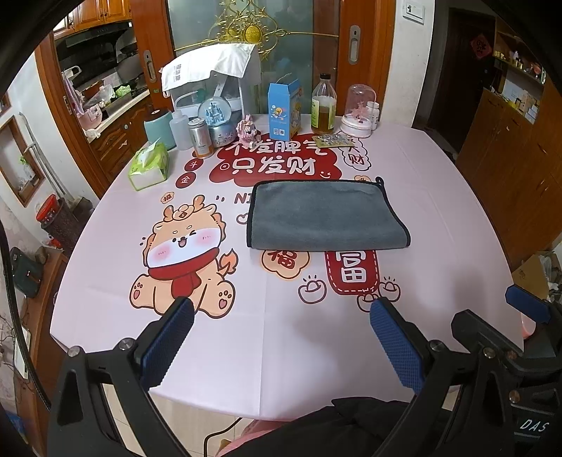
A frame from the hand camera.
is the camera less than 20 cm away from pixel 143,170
no
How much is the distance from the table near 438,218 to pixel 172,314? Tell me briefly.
approx 54.4 cm
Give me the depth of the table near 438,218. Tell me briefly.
41.2 cm.
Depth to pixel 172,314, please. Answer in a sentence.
It's about 8.9 cm away.
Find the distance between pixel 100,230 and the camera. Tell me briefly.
Somewhere near 42.5 cm.
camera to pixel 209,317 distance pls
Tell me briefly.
31.1 cm.
